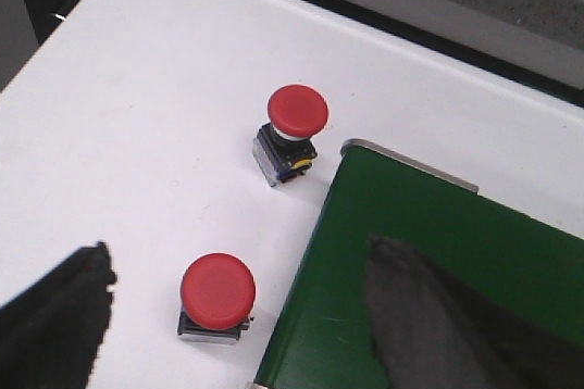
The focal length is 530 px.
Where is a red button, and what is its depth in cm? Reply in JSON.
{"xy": [218, 287], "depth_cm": 26.9}
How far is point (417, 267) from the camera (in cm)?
10.3
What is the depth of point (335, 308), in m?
0.277
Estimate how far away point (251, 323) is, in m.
0.335
